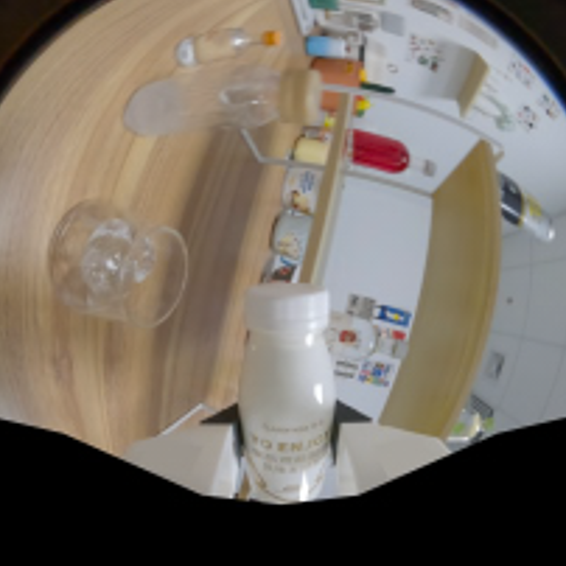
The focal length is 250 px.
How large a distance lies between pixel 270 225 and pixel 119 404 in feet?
1.643

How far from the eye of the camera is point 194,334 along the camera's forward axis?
35.0cm

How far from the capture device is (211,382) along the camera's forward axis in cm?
45.3

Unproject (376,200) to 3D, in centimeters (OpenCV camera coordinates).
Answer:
(81.8, -72.1, 194.1)

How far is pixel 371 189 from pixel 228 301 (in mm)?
1917

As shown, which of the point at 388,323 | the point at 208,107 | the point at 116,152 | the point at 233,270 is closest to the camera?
the point at 208,107

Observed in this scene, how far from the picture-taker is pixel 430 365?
242 millimetres

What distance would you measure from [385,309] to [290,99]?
2.019m

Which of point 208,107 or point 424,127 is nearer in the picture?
point 208,107

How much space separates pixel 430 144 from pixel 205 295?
1452mm

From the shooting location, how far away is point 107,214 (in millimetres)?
117

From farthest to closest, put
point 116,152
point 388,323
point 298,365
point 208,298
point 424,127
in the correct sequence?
point 388,323 > point 424,127 > point 208,298 > point 116,152 > point 298,365

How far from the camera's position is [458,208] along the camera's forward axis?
0.242 m

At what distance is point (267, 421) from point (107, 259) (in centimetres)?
11.1

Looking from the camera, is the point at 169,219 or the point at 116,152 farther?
the point at 169,219

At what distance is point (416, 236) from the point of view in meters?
1.877

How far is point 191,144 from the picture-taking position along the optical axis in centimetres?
22.6

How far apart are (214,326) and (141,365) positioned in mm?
185

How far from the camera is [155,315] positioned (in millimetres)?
147

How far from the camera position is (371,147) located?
199 mm

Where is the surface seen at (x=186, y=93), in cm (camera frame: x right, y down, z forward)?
(-5.9, -11.8, 10.7)

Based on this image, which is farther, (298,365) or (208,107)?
(208,107)

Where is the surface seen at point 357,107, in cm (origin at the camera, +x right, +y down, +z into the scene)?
(23.0, -54.1, 58.4)
